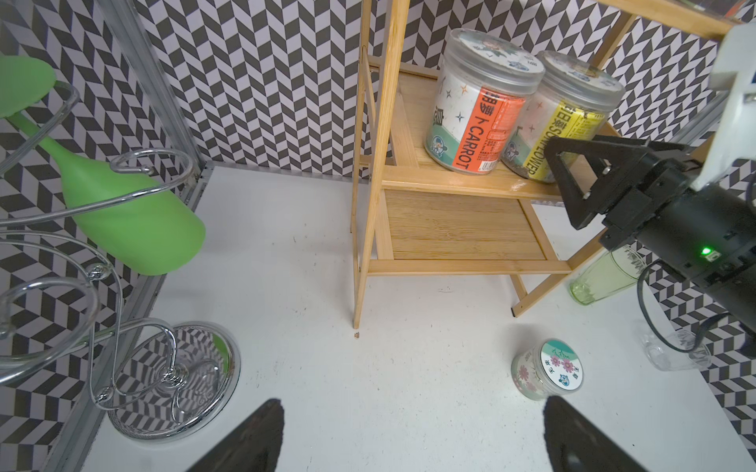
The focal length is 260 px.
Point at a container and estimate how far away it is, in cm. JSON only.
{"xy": [489, 77], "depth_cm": 19.6}
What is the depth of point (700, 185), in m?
0.182
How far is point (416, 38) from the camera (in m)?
0.501
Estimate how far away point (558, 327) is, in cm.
56.9
